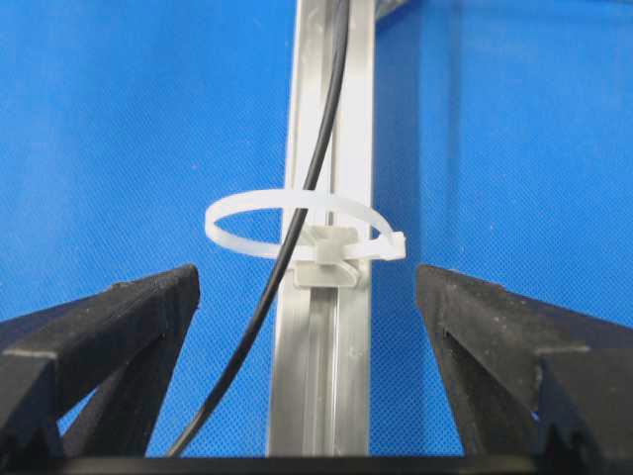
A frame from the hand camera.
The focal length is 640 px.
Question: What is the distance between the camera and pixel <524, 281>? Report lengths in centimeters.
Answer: 22.8 cm

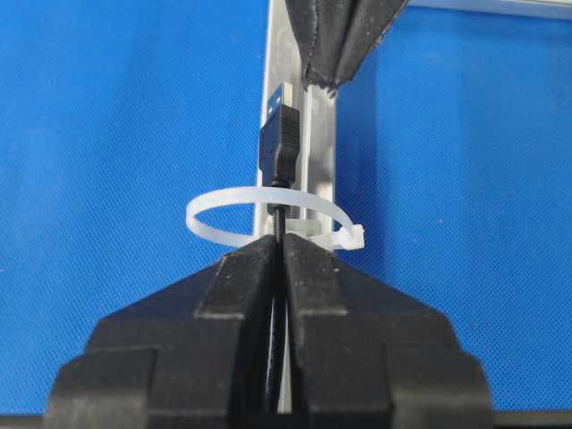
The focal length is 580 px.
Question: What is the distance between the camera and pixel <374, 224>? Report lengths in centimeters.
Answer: 23.6 cm

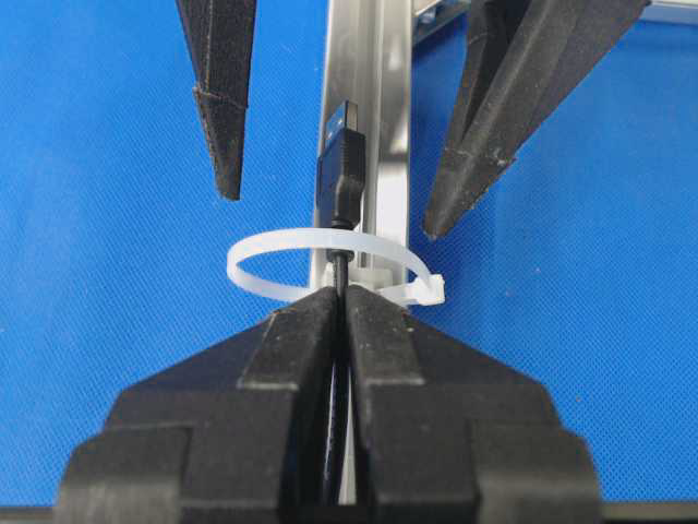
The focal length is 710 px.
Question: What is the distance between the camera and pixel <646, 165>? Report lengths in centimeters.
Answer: 25.8 cm

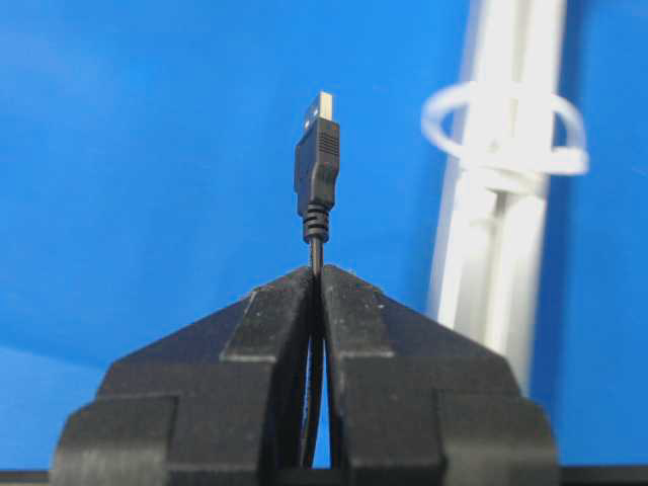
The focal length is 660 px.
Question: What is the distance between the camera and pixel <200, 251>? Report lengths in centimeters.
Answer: 24.3 cm

